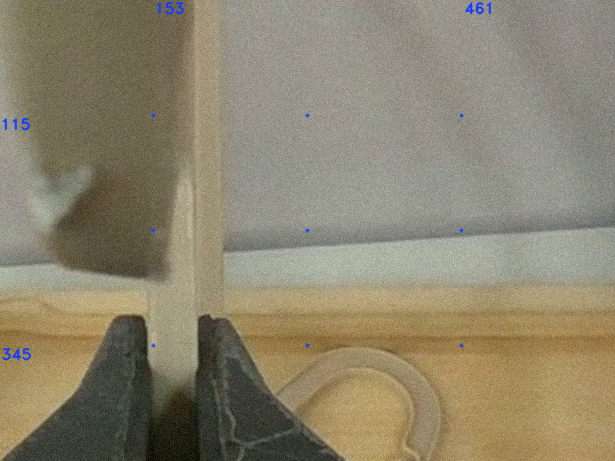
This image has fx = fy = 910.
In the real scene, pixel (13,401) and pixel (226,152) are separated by 191 millimeters, point to point.
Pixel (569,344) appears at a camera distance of 508 millimeters.
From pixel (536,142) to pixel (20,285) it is 321 millimeters.
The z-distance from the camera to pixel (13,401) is 515 millimeters.
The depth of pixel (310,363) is 508 millimeters.
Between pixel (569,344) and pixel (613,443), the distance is 55 millimeters.
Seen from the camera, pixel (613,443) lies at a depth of 482 millimeters.
